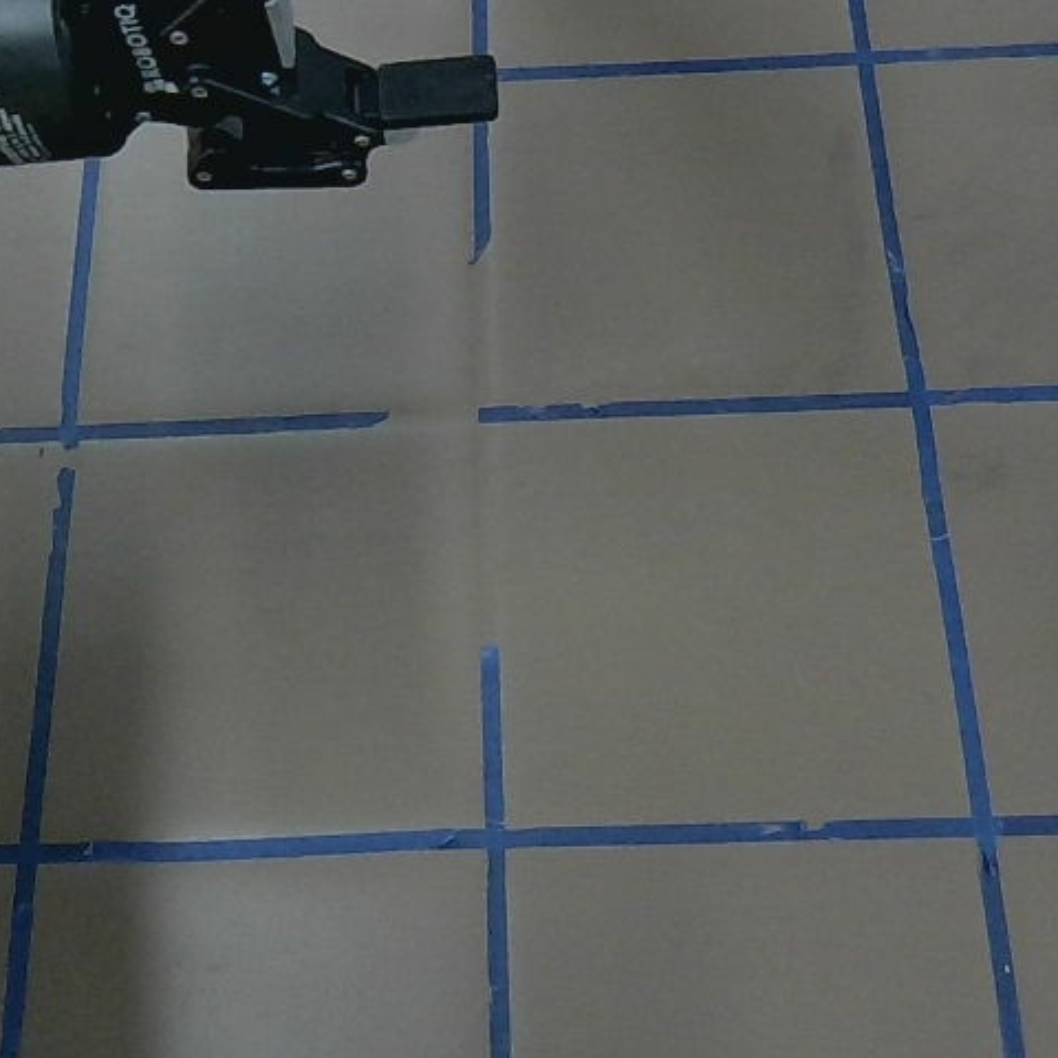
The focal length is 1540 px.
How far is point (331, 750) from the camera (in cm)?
80.6
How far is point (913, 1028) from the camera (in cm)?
74.1
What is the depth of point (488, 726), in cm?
80.7
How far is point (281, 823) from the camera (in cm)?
79.4
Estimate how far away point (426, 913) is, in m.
0.773
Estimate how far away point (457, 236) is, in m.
0.937
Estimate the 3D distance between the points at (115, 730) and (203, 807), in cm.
6.6
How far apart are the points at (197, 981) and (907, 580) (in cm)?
42.4
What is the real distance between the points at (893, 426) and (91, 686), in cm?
46.6
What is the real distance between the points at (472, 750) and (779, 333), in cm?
30.2
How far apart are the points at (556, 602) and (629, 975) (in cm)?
19.4
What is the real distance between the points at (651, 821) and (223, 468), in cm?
30.6
